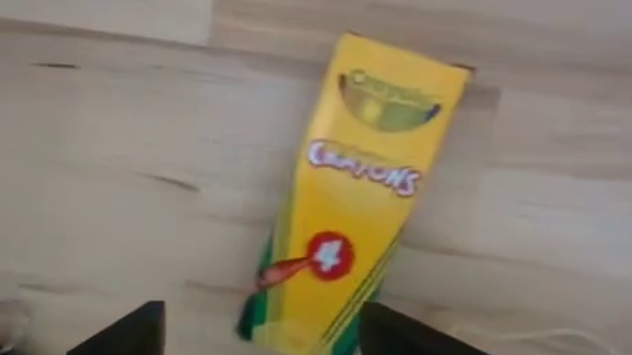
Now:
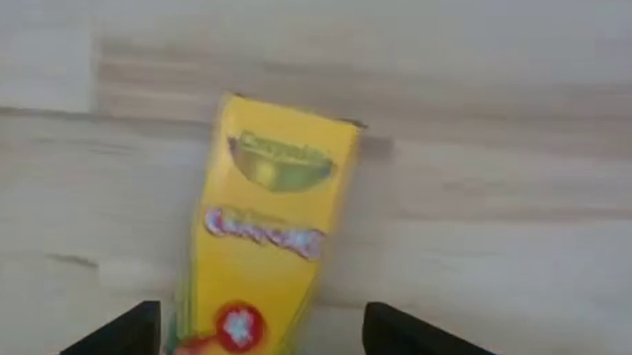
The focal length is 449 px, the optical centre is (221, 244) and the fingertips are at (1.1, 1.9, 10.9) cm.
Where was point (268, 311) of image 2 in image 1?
[360, 242]
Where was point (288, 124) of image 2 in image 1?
[399, 65]
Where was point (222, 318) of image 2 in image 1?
[314, 246]
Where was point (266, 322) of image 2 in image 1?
[356, 253]
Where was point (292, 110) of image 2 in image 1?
[405, 52]
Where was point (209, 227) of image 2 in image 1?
[312, 160]
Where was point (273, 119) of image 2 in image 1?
[385, 59]
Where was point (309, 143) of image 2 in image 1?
[418, 85]
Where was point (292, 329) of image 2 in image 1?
[382, 261]
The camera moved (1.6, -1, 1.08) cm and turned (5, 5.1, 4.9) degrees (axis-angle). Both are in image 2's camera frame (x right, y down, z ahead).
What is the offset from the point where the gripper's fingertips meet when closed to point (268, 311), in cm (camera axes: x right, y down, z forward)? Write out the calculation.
Same point in image 1: (360, 242)
Lens distortion: small
Without the rotation = (360, 242) rotated by (-5, -5.1, -4.9) degrees = (319, 271)
Parallax in x = 319 − 268 = 51 px
Pixels from centre = 319 − 221 = 98 px
Depth = (focal length × move right − pixels from centre × move ahead) / parallax = (449 × 1.6 − 98 × 1.08) / 51 = (718.4 − 105.84) / 51 = 612.56 / 51 = 12.0 cm
Right of the camera = (x − centre x) × depth / focal length = (268 − 221) × 12.0 / 449 = 1.3 cm
Down from the camera = (y − centre y) × depth / focal length = (311 − 244) × 12.0 / 449 = 1.8 cm
From the fingertips = (right, down, depth) − fingertips = (1.3, 1.8, 12.0) − (1.1, 1.9, 10.9) = (0.2, -0.1, 1.1) cm
Would the fingertips close on that exact spot? maybe
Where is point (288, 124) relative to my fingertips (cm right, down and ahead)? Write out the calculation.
Same point in image 1: (399, 65)
Lens distortion: small
Without the rotation = (399, 65) rotated by (-5, -5.1, -4.9) degrees = (336, 101)
Parallax in x = 336 − 288 = 48 px
Pixels from centre = 336 − 221 = 115 px
Depth = (focal length × move right − pixels from centre × move ahead) / parallax = (449 × 1.6 − 115 × 1.08) / 48 = (718.4 − 124.2) / 48 = 594.2 / 48 = 12.4 cm
Right of the camera = (x − centre x) × depth / focal length = (288 − 221) × 12.4 / 449 = 1.9 cm
Down from the camera = (y − centre y) × depth / focal length = (124 − 244) × 12.4 / 449 = -3.3 cm
From the fingertips = (right, down, depth) − fingertips = (1.9, -3.3, 12.4) − (1.1, 1.9, 10.9) = (0.8, -5.2, 1.5) cm
Would the fingertips close on that exact spot? no
